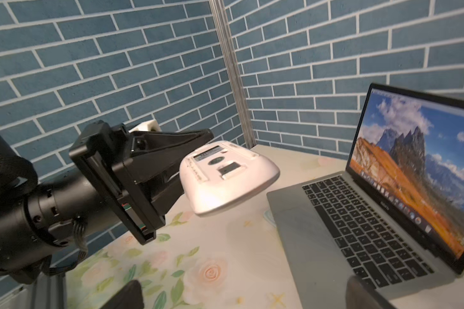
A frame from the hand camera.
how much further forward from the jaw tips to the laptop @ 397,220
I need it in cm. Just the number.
25.2

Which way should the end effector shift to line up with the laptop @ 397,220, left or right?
right

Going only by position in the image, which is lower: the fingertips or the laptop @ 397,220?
the fingertips

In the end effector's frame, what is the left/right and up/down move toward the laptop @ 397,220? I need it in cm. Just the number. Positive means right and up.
29.4, -17.7

